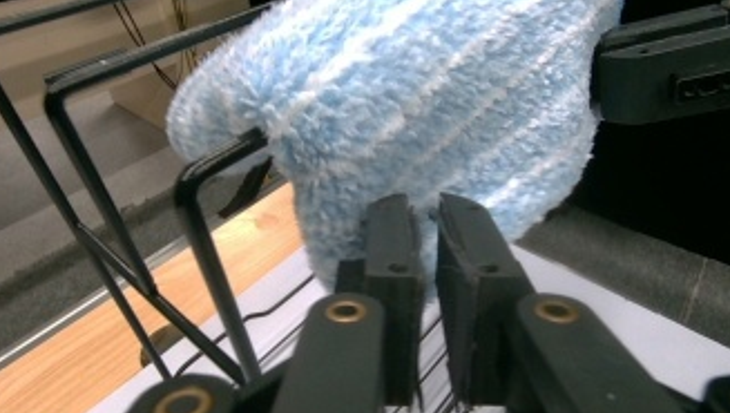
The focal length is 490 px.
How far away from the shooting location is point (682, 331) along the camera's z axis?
36.2 centimetres

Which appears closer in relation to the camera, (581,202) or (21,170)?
(581,202)

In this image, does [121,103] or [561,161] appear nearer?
[561,161]

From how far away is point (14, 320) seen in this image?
113.0cm

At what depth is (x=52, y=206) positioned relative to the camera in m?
1.426

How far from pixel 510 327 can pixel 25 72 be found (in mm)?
1377

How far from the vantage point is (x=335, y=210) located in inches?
4.72

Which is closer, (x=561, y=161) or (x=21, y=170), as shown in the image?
(x=561, y=161)

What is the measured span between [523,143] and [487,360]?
0.251 ft

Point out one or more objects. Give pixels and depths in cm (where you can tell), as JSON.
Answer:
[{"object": "fluffy light-blue towel", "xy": [436, 83], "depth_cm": 11.7}, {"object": "black wire rack", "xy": [90, 164]}]

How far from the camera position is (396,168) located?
12.0 cm

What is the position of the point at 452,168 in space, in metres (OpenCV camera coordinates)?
(0.023, -0.010, 0.129)

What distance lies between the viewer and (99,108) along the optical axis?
6.092 feet

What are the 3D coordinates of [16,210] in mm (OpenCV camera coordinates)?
(-1009, 13, 1414)

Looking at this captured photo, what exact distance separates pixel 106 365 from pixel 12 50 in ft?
3.444

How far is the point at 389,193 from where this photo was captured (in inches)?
4.68

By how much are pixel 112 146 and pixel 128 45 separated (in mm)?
499

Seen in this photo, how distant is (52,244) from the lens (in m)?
1.311
